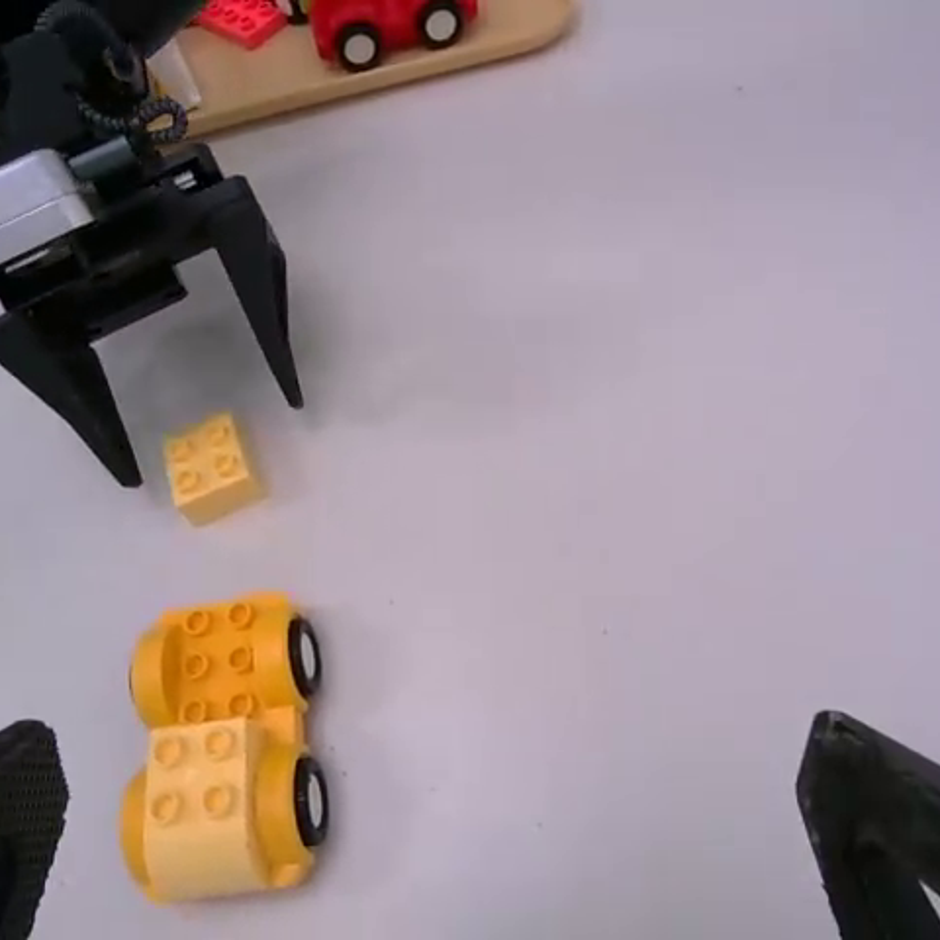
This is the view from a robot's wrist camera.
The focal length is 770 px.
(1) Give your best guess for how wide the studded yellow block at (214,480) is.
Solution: ~1.2in
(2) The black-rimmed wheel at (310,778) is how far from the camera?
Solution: ~9.6in
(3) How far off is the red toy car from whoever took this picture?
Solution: ~16.7in
